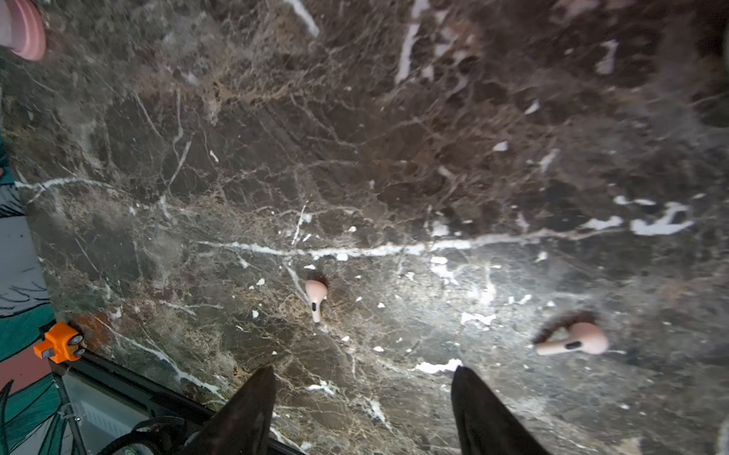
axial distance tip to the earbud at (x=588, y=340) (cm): 3.1
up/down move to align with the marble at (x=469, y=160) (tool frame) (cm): up by 6.0
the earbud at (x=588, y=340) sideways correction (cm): right by 11.7
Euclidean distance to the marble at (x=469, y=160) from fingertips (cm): 11.5
